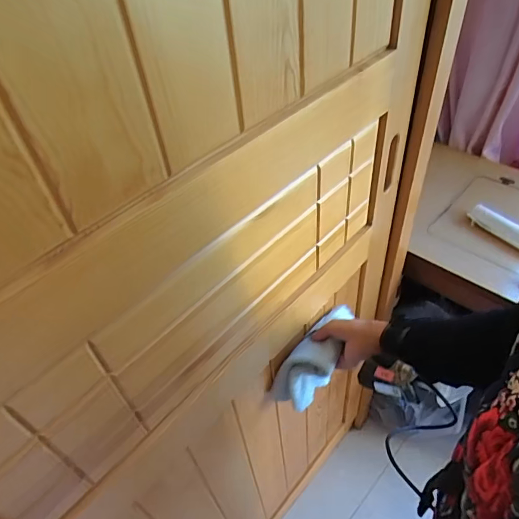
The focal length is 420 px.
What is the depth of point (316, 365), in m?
0.641
